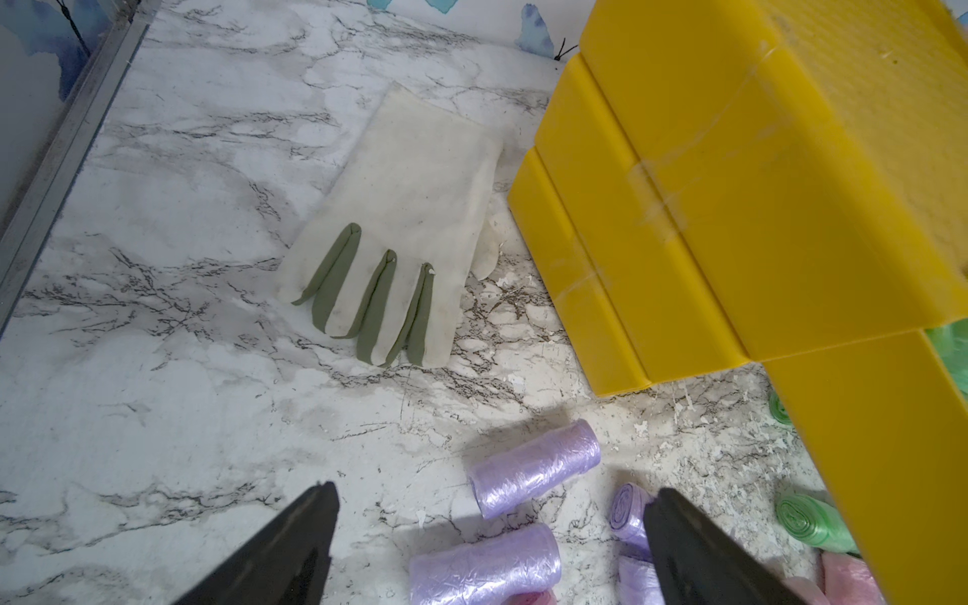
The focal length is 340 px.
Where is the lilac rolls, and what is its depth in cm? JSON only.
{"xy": [535, 467], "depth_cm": 24.7}
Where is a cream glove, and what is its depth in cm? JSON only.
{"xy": [403, 225], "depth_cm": 30.7}
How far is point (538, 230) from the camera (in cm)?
30.6
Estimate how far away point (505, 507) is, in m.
0.24
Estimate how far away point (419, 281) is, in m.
0.29
